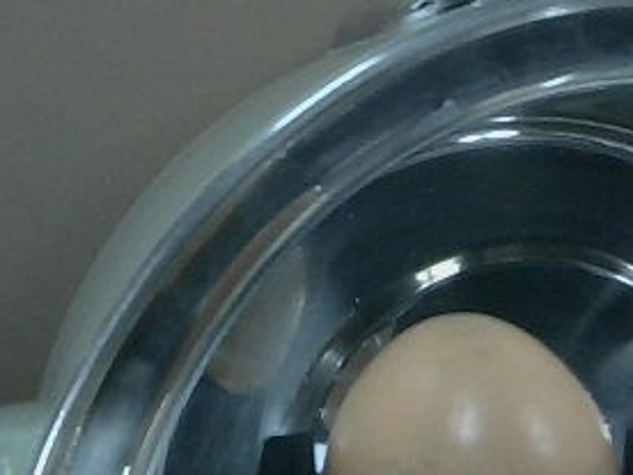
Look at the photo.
[INFO] depth reading for the surface at x=278, y=189: 18 centimetres.
[INFO] viewer distance to the surface at x=120, y=214: 30 centimetres.
[INFO] the surface at x=278, y=189 / the surface at x=315, y=386 distance: 8 centimetres.
